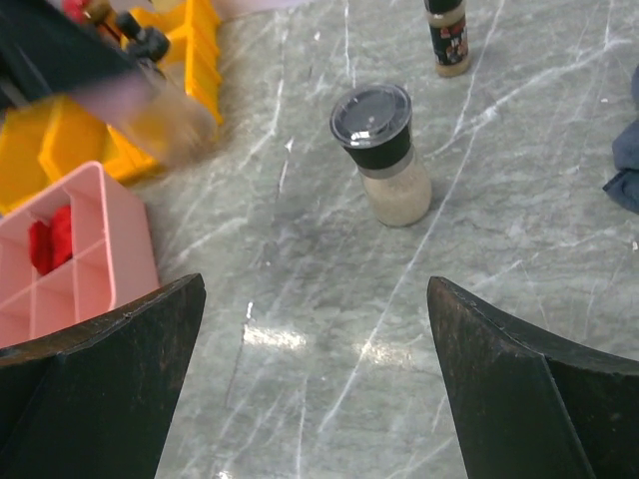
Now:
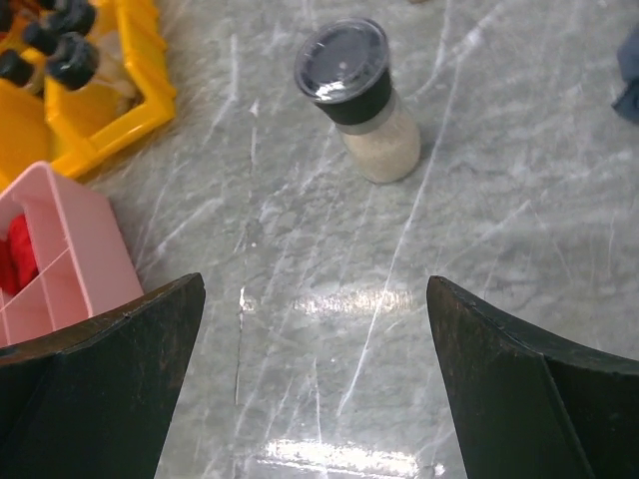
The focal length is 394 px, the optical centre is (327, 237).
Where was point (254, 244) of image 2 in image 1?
[268, 263]
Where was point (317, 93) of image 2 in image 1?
[346, 138]
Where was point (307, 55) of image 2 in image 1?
[342, 106]
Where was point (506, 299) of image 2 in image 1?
hidden
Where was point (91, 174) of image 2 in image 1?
[134, 179]
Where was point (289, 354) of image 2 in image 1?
[283, 367]
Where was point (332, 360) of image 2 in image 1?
[323, 379]
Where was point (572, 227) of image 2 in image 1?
[557, 288]
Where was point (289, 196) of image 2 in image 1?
[307, 225]
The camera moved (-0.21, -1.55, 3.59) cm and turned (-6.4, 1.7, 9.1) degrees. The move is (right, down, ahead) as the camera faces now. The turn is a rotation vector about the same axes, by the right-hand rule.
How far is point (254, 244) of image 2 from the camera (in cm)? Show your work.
Match in image 1: (268, 263)
Lens distortion: small
With the camera's turn undone = (268, 263) rotated by (6.4, -1.7, -9.1) degrees = (258, 229)
Shift in y = 229 - 244 = -15 px
Pixels from centre = 229 - 237 = -8 px
Depth = (focal length * move down - pixels from centre * move ahead) / shift = (394 * (-1.55) - (-8) * 3.59) / (-15) = (-610.7 - (-28.72)) / (-15) = -581.98 / (-15) = 38.8 cm
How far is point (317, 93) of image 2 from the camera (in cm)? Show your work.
Match in image 1: (346, 138)
Lens distortion: small
With the camera's turn undone = (346, 138) rotated by (6.4, -1.7, -9.1) degrees = (315, 89)
Shift in y = 89 - 93 = -4 px, too small to triangulate
Depth by eye ≈ 24.3 cm
